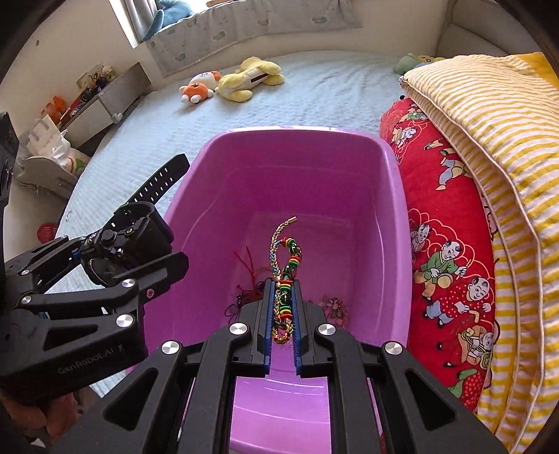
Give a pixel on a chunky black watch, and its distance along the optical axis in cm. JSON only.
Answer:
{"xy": [122, 244], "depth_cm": 9.1}

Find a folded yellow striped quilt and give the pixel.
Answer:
[489,133]

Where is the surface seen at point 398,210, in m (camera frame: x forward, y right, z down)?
(0.181, 0.111, -0.027)

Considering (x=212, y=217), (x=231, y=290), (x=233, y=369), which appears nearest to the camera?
(x=233, y=369)

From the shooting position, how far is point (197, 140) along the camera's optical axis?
1.879ft

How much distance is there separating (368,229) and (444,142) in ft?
0.532

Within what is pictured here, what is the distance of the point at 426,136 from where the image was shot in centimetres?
21.8

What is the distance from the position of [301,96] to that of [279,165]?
0.471 m

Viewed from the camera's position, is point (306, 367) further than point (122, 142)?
No

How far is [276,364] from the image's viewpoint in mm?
299

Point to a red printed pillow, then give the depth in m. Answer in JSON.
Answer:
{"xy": [450, 261], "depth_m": 0.151}

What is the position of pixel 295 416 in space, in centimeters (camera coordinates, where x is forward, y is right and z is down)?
(17.7, 1.6, 19.6)

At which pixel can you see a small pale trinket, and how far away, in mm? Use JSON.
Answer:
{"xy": [333, 307], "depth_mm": 322}

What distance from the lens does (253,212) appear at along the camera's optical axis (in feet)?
1.339

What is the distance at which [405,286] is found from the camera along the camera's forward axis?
0.151 m

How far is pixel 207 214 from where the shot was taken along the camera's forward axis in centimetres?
28.5

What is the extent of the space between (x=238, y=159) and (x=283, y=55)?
39.35 inches

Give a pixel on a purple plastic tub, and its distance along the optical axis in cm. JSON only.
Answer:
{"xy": [300, 147], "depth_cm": 26.9}

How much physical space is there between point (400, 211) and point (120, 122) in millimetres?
1378

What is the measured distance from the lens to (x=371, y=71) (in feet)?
2.116

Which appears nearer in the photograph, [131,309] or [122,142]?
[131,309]

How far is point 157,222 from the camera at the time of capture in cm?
10.9
